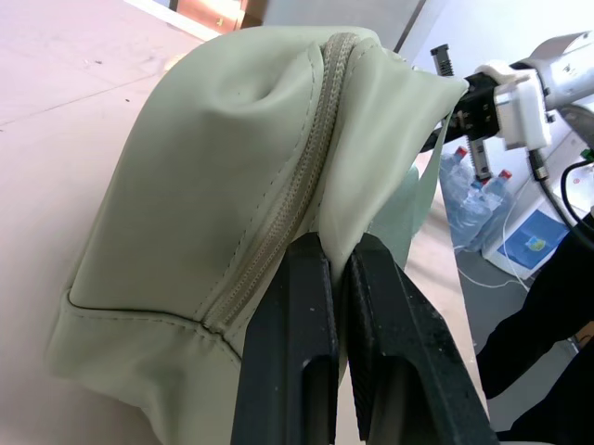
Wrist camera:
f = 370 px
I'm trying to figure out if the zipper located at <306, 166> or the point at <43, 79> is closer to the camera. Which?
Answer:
The zipper located at <306, 166>
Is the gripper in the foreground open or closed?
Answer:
Closed, pinching some material
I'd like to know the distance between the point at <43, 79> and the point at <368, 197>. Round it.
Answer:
0.36 meters
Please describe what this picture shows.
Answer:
A gripper with black fingers is holding a pale green, leather-like item with a zipper above a light-coloured table, while part of another robotic arm and some plastic bottles are visible in the background.
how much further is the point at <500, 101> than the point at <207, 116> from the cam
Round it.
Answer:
0.18 meters
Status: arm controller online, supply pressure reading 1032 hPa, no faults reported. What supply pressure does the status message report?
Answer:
1032 hPa
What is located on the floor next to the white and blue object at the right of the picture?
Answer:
Clear plastic bottles with red caps are next to it.
